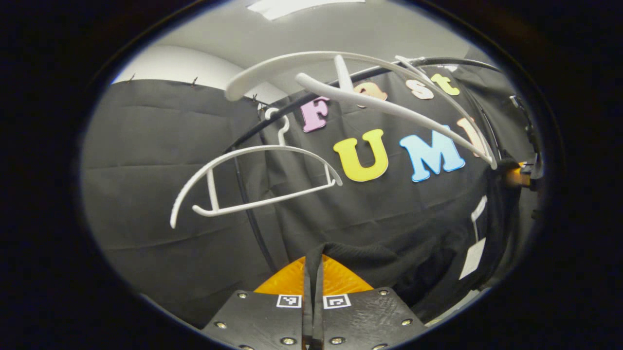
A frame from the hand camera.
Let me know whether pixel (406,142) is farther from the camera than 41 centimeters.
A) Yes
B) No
A) Yes
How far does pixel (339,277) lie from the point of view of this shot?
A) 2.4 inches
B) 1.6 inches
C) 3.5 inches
C) 3.5 inches
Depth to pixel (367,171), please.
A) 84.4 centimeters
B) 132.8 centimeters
A) 84.4 centimeters
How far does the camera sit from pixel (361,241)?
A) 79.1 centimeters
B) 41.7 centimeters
A) 79.1 centimeters
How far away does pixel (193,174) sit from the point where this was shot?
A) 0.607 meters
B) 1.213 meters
A) 0.607 meters
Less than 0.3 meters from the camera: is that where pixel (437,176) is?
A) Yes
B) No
B) No
